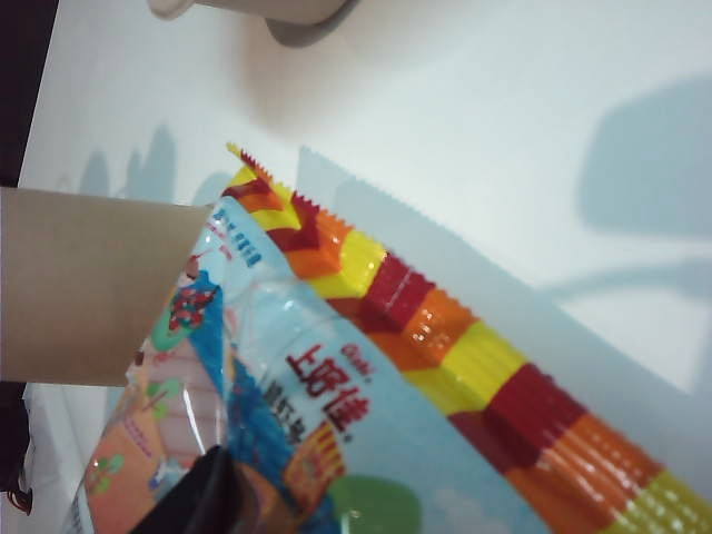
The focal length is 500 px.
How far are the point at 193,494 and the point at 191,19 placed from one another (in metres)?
0.237

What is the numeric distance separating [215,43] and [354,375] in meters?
0.195

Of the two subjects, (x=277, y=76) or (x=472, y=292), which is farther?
(x=277, y=76)

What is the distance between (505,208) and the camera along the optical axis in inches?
4.35

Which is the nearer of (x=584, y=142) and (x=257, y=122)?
(x=584, y=142)

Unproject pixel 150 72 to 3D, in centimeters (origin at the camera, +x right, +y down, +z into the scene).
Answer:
(-11.8, -10.7, 28.4)

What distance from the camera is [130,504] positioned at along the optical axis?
109 millimetres

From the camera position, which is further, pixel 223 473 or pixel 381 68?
pixel 381 68

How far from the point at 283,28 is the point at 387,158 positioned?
0.082 metres

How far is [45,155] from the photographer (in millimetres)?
466

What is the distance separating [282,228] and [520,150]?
55mm

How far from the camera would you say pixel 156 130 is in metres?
0.269

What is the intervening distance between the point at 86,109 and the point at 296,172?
0.288 m

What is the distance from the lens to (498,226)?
4.38 inches

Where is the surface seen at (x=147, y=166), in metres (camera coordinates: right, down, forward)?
(-0.116, -0.053, 0.273)

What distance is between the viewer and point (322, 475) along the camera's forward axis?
0.078 metres

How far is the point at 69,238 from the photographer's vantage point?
0.144 meters

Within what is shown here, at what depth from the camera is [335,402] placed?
0.083 metres

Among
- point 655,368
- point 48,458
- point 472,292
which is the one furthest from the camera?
point 48,458

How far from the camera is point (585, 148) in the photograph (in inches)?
3.90

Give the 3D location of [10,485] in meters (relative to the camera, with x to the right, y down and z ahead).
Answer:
(-0.279, 0.174, 0.399)

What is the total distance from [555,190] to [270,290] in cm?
6.1

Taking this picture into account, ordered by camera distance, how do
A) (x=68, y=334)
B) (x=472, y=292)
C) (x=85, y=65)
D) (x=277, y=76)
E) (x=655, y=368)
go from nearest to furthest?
1. (x=655, y=368)
2. (x=472, y=292)
3. (x=68, y=334)
4. (x=277, y=76)
5. (x=85, y=65)
